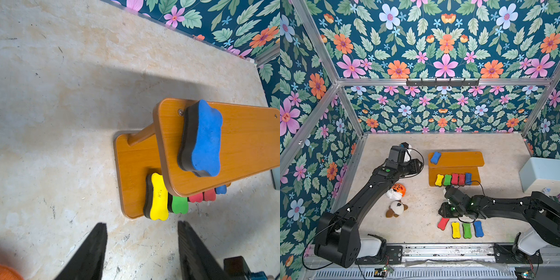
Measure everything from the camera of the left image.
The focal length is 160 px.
Does the end effector need a leftward or rightward shift to align with the blue eraser at pixel <204, 138>?
Answer: Right.
Suppose you drive the end effector forward by 0.1 m. Would you still come up short of the blue eraser at pixel <204, 138>? (Y/N)
Answer: N.
Find the gripper-frame vertical offset from the pointing axis to the blue eraser at pixel <204, 138>.
Answer: 0.021 m up.
